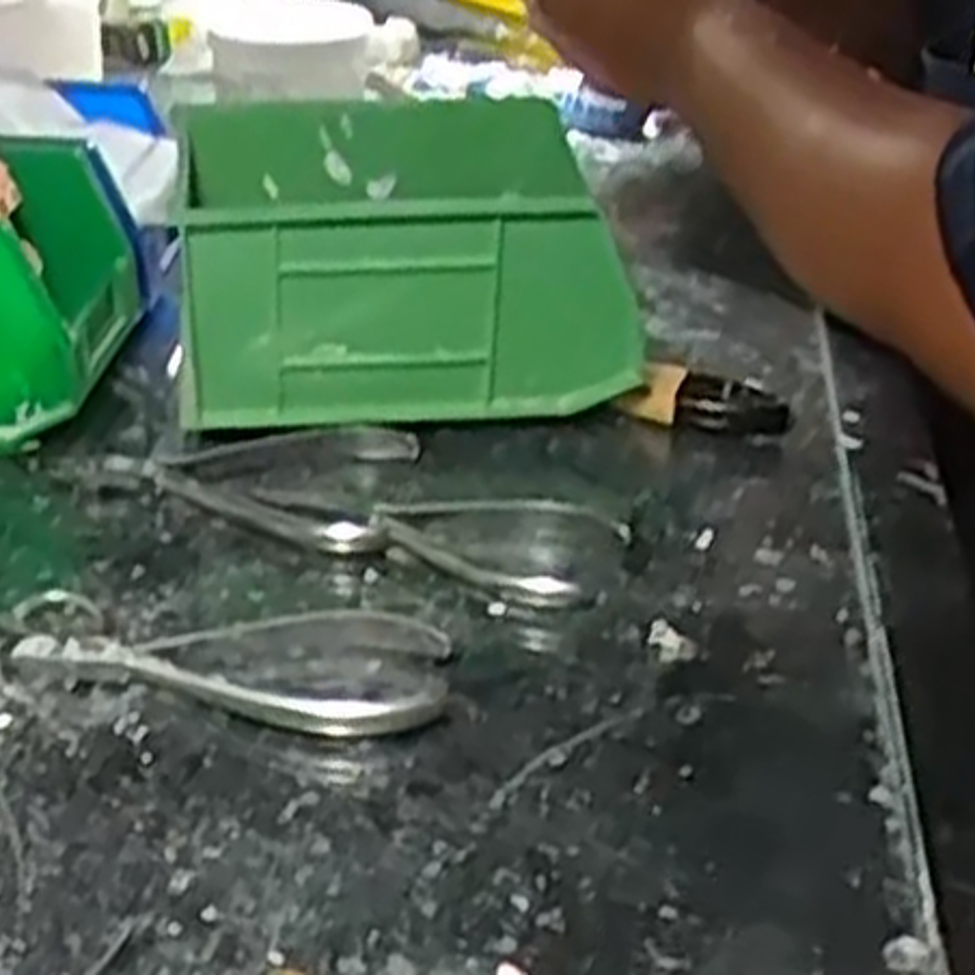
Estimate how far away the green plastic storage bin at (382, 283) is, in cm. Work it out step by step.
Endpoints: (182, 298), (638, 301)
Physical span ≈ 17.2 cm
Span in pixels = √((638 − 182)² + (301 − 298)²) = 456 px
Focal length ≈ 1640 px
Depth = focal length × physical span ÷ span in pixels = 1640 × 17.2 ÷ 456 = 61.9 cm
